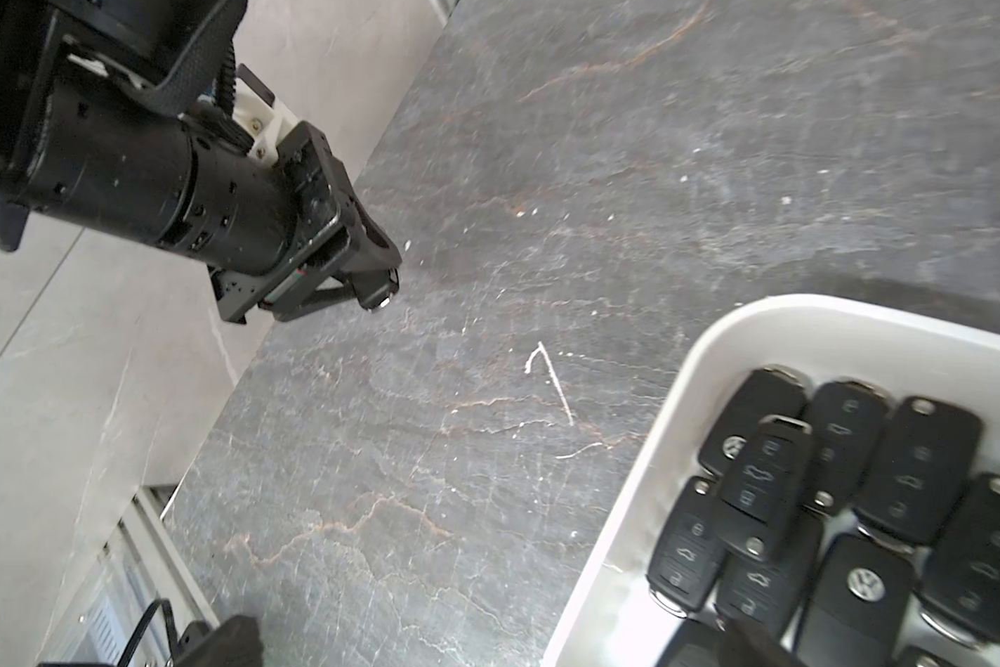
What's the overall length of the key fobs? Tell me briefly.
I'd guess 6.4 centimeters.
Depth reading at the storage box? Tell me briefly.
About 21.0 centimeters.
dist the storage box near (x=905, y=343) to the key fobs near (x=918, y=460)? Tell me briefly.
Best guess: 5.3 centimeters.
